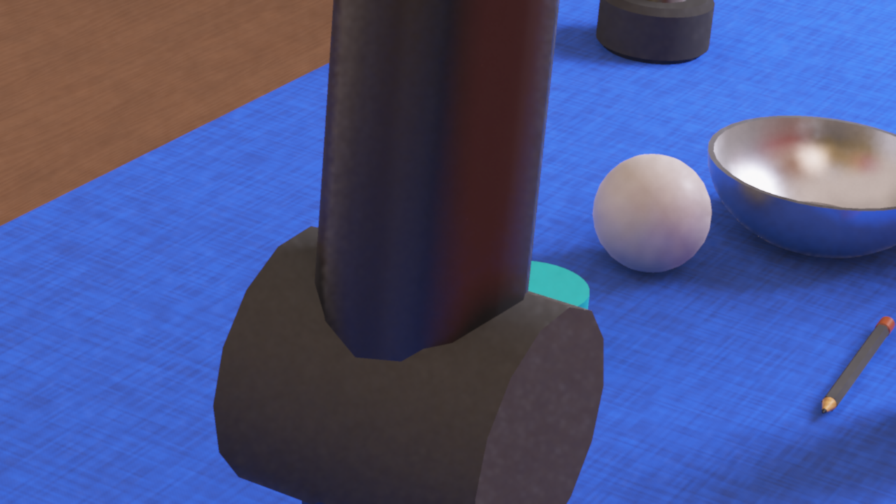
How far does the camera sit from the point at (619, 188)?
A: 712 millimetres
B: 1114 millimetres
B
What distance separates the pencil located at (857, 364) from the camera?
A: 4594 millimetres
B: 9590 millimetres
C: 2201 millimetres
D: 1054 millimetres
D
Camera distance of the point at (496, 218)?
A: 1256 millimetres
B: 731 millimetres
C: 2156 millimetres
B
